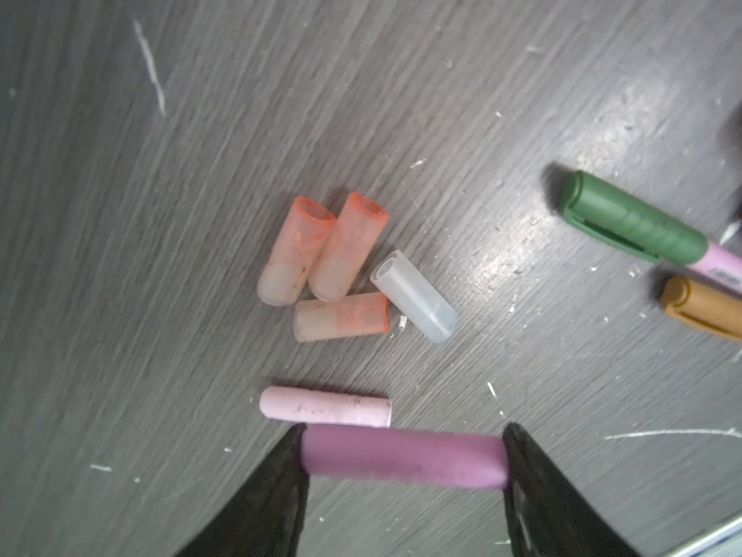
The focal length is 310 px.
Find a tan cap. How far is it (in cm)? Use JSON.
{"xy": [694, 302], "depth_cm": 12.3}
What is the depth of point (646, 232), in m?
0.110
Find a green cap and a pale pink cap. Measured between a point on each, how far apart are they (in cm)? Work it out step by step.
Green cap: pixel (601, 210), depth ≈ 10.6 cm
Pale pink cap: pixel (307, 225), depth ≈ 10.3 cm
Difference across the image ≈ 9.9 cm
Depth difference = 10.6 - 10.3 = 0.3 cm
Straight-line distance = √(difference across the image² + depth difference²) = √(9.9² + 0.3²) = 9.9 cm
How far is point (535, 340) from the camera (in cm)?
14.2
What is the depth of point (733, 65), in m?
0.101
